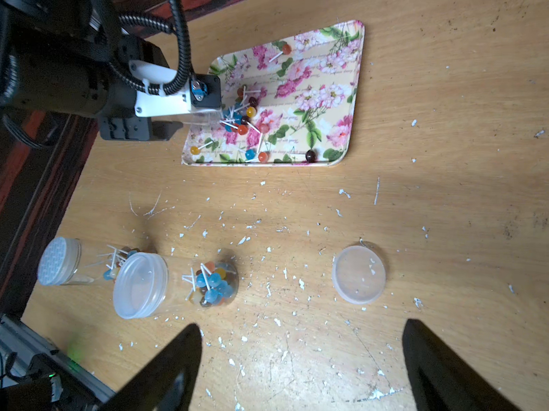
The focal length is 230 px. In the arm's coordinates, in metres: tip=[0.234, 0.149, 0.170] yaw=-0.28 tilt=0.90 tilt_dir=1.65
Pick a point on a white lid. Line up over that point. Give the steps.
White lid: at (68, 261)
Where the gripper would land: (363, 312)
Gap right in the picture ≈ -0.329 m
Gap up in the picture ≈ 0.046 m
Picture right, in the arm's axes = (cos(yaw), sin(yaw)) = (cos(-0.28), sin(-0.28)) = (0.961, -0.276)
Picture up, in the arm's axes = (-sin(yaw), cos(yaw)) = (0.276, 0.961)
Move = gap right × picture right + gap up × picture up = -0.329 × (0.961, -0.276) + 0.046 × (0.276, 0.961) = (-0.303, 0.135) m
Goal = tip + move = (0.234, 0.149) + (-0.303, 0.135) = (-0.069, 0.284) m
Distance to move = √((-0.303)² + 0.135²) = 0.332 m
Lined up already (within 0.02 m)? 0.332 ≥ 0.02, so no
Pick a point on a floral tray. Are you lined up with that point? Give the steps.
Floral tray: at (324, 82)
Where the gripper would land: (363, 312)
Gap right in the picture ≈ -0.030 m
Gap up in the picture ≈ 0.284 m
Picture right, in the arm's axes = (cos(yaw), sin(yaw)) = (cos(-0.28), sin(-0.28)) = (0.961, -0.276)
Picture up, in the arm's axes = (-sin(yaw), cos(yaw)) = (0.276, 0.961)
Move = gap right × picture right + gap up × picture up = -0.030 × (0.961, -0.276) + 0.284 × (0.276, 0.961) = (0.050, 0.281) m
Goal = tip + move = (0.234, 0.149) + (0.050, 0.281) = (0.284, 0.430) m
Distance to move = √(0.050² + 0.281²) = 0.285 m
Lined up (within 0.02 m)? 0.285 ≥ 0.02, so no
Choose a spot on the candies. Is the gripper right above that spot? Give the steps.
Candies: at (243, 120)
Where the gripper would land: (363, 312)
Gap right in the picture ≈ -0.167 m
Gap up in the picture ≈ 0.262 m
Picture right, in the arm's axes = (cos(yaw), sin(yaw)) = (cos(-0.28), sin(-0.28)) = (0.961, -0.276)
Picture up, in the arm's axes = (-sin(yaw), cos(yaw)) = (0.276, 0.961)
Move = gap right × picture right + gap up × picture up = -0.167 × (0.961, -0.276) + 0.262 × (0.276, 0.961) = (-0.088, 0.298) m
Goal = tip + move = (0.234, 0.149) + (-0.088, 0.298) = (0.146, 0.447) m
Distance to move = √((-0.088)² + 0.298²) = 0.311 m
Lined up (within 0.02 m)? 0.311 ≥ 0.02, so no
